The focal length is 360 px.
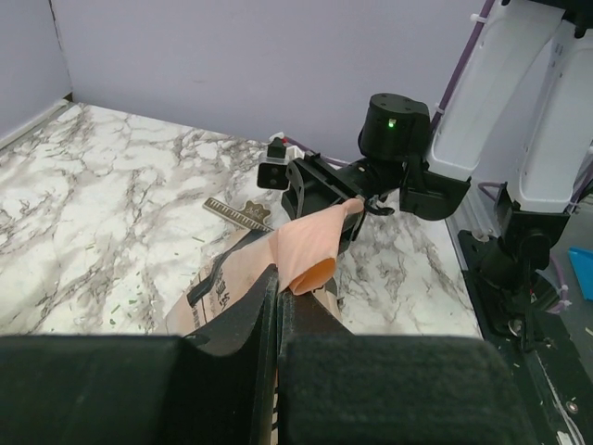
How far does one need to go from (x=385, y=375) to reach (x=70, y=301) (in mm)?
435

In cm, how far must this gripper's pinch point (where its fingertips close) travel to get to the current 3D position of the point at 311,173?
25.5

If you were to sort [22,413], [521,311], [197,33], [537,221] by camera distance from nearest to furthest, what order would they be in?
[22,413]
[537,221]
[521,311]
[197,33]

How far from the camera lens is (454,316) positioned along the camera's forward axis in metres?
0.47

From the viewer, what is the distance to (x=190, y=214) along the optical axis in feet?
1.70

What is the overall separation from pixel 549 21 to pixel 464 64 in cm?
7.8

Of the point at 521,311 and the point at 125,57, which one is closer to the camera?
the point at 521,311

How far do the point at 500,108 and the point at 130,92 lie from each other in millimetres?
666

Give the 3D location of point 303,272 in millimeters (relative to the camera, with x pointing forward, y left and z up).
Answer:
(127, -1, -16)

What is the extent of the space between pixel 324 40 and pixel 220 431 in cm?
67.3

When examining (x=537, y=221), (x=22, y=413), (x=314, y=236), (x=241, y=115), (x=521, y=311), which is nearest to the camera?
(x=22, y=413)

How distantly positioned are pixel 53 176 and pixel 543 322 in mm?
720

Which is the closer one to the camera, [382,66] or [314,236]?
[314,236]

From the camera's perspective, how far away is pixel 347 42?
61.9 cm

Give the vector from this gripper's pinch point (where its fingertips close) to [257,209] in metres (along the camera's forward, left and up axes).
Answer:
(0.379, 0.055, 0.045)

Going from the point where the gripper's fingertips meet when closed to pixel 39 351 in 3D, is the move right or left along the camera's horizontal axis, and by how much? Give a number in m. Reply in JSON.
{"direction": "left", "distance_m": 0.016}

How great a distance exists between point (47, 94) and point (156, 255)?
45.5cm

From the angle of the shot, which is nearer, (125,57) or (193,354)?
(193,354)

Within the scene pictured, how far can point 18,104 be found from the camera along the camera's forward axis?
59.9 centimetres

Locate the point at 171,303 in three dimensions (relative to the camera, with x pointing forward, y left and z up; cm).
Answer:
(40.3, 14.3, -8.5)

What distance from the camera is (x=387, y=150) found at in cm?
41.6

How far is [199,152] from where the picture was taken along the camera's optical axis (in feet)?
2.10

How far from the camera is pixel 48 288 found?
0.39 m

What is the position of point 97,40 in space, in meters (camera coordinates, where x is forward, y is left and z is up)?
(0.661, 0.372, 0.344)

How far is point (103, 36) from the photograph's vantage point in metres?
0.66

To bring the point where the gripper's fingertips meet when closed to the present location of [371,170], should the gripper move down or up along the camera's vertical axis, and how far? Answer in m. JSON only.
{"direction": "up", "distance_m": 0.087}

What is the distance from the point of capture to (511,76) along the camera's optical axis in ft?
1.10
